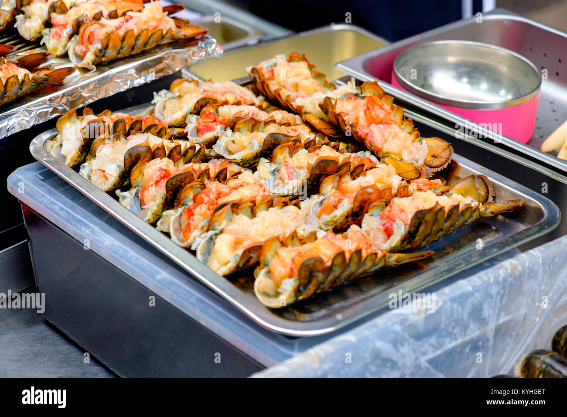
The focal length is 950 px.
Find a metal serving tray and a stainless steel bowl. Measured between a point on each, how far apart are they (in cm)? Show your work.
Metal serving tray: at (363, 288), depth ≈ 76.8 cm
Stainless steel bowl: at (467, 74), depth ≈ 114.9 cm
Offset across the image ≈ 27.4 cm
Depth offset = 114.9 - 76.8 = 38.1 cm
Total distance = √(offset across the image² + depth offset²) = √(27.4² + 38.1²) = 46.9 cm
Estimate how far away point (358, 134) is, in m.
0.920
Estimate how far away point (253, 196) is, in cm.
82.5
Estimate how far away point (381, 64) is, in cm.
115.1
